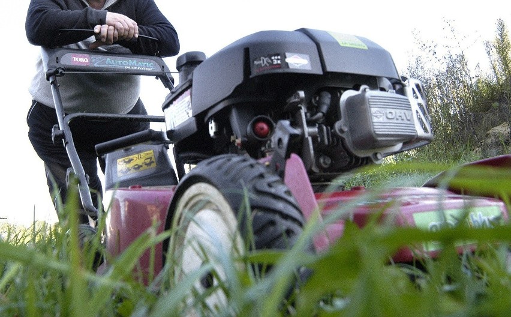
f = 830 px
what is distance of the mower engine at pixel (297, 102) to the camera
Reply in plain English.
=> It's 1.168 m away.
